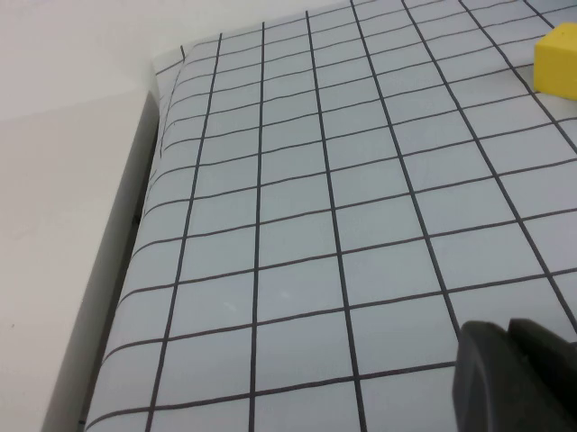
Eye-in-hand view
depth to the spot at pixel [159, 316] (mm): 323
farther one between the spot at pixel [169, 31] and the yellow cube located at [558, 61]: spot at pixel [169, 31]
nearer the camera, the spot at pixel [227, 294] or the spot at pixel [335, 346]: spot at pixel [335, 346]
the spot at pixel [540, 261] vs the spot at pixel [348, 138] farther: spot at pixel [348, 138]
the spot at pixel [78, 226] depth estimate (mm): 468
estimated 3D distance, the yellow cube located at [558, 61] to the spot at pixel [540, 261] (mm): 157
